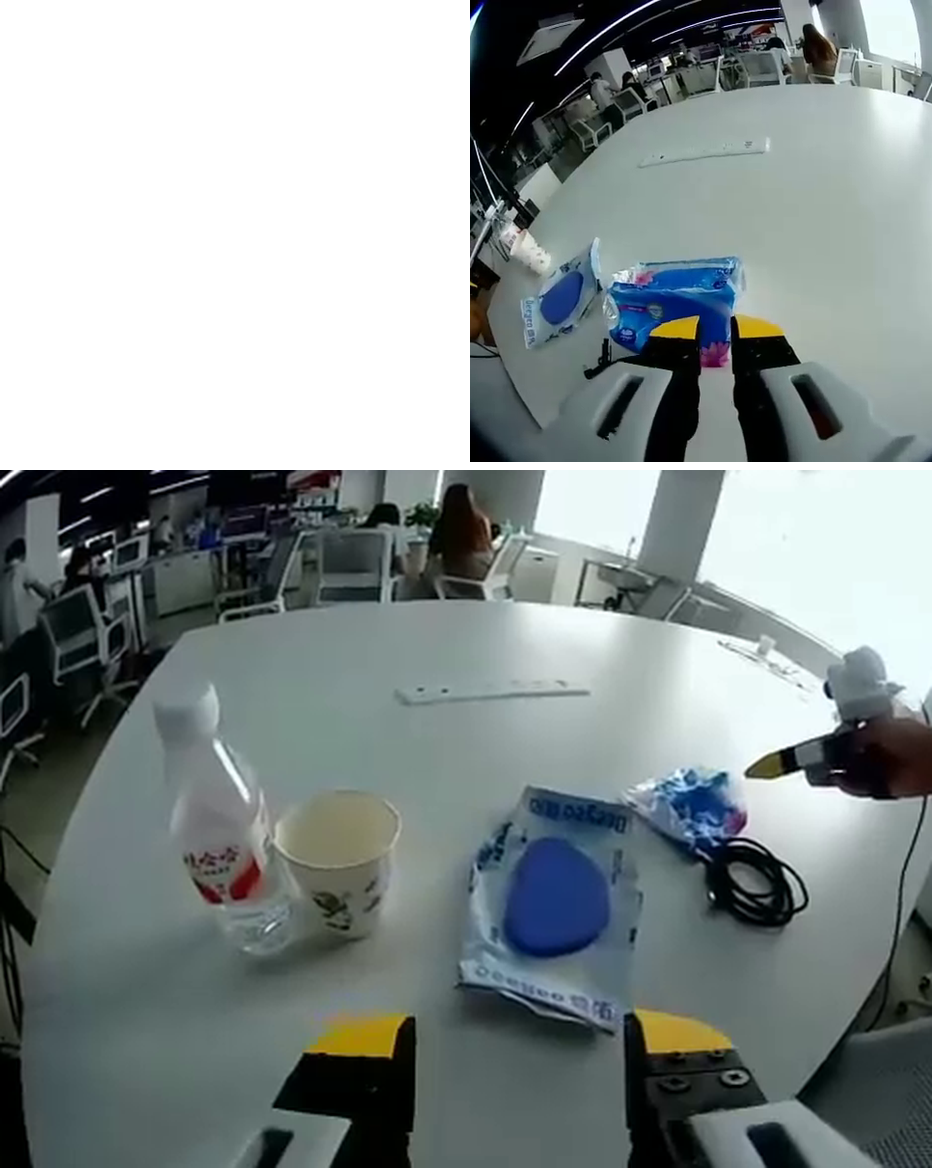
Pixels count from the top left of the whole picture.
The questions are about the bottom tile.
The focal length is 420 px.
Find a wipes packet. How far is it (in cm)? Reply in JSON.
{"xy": [555, 903], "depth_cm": 29.7}
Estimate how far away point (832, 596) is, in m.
1.684
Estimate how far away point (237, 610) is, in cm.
139.8
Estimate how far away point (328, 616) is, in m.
0.776
